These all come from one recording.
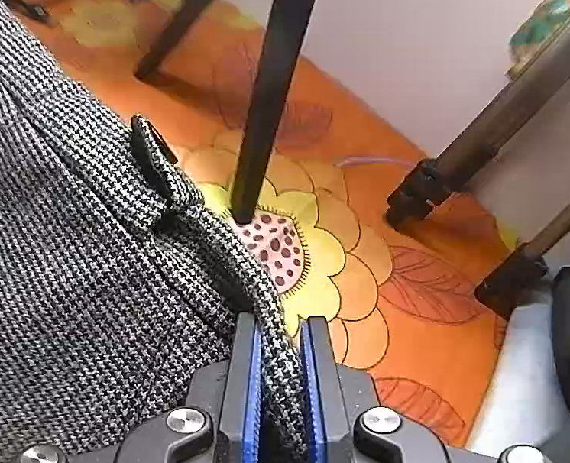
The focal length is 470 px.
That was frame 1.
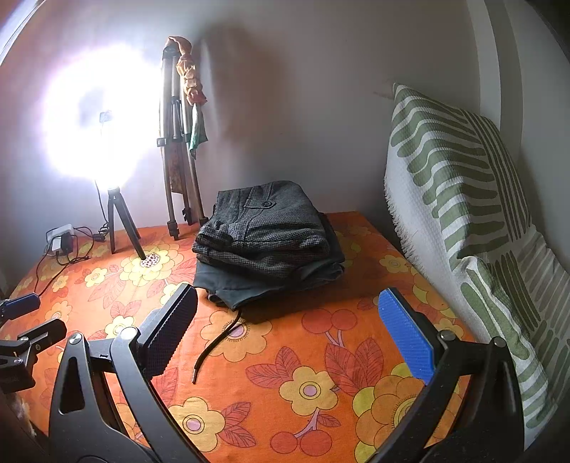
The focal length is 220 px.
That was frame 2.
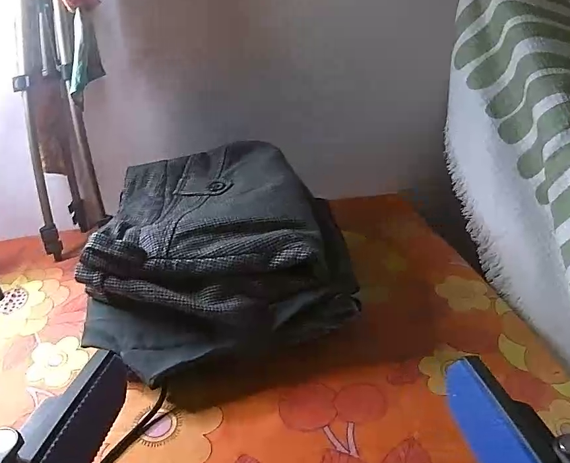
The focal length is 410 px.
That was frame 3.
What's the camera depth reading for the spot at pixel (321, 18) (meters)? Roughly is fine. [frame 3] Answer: The depth is 0.50 m.
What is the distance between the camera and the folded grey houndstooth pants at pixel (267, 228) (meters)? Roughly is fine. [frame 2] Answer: The camera is 0.35 m from the folded grey houndstooth pants at pixel (267, 228).
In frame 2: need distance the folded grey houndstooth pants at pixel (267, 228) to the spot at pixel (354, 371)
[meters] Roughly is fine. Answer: ~0.25 m
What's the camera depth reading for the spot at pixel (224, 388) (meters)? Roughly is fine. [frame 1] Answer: It's 0.09 m away.
